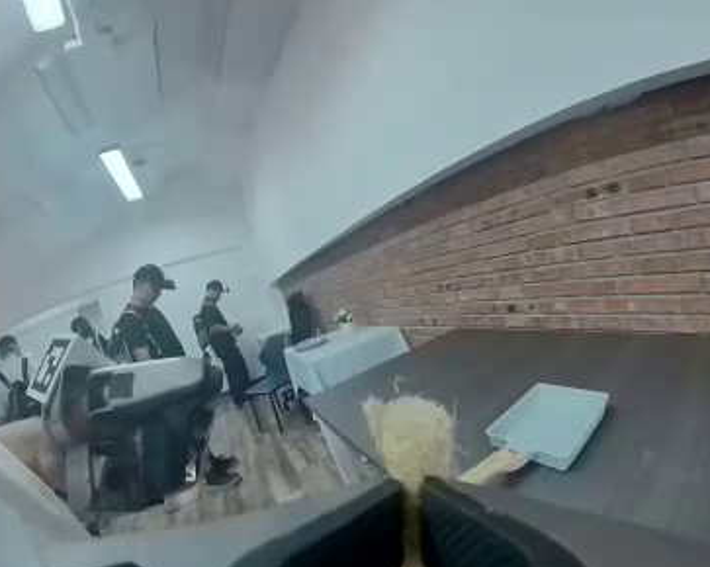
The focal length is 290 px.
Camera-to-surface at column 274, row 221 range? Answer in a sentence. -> The depth is 320 cm.
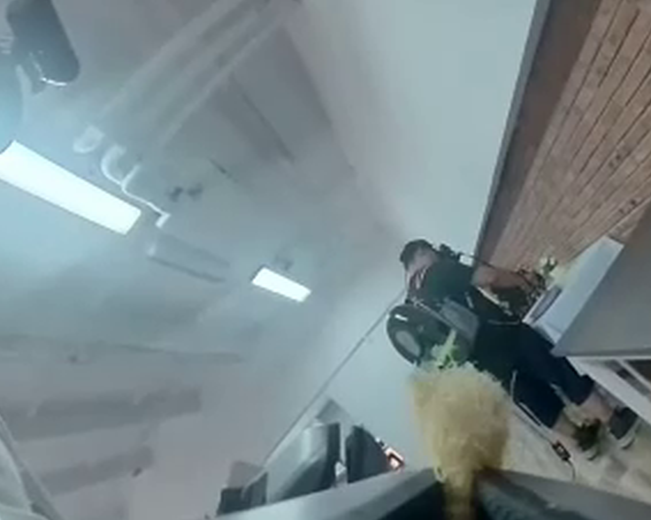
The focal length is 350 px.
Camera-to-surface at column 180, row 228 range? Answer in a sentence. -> The depth is 282 cm.
